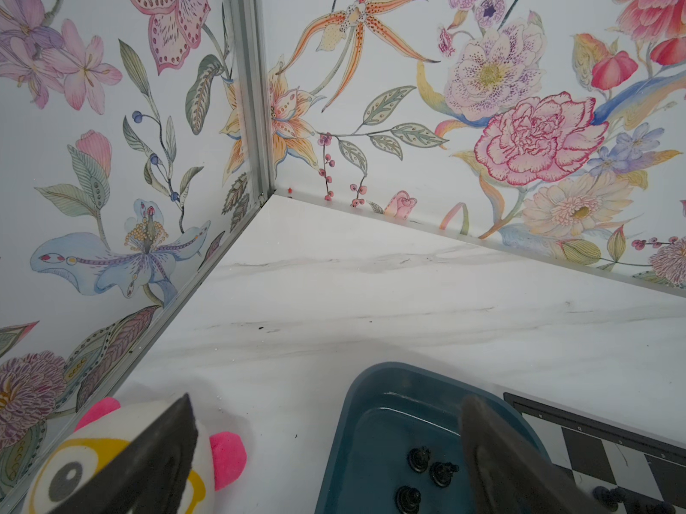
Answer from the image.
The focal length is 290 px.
Query: One person says the black pawn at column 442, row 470 is left of the plush toy in the camera view; another says right. Which word did the mistaken person use: left or right?
Result: left
Query: Which is nearer the right edge of the frame, the black pawn or the plush toy?
Result: the black pawn
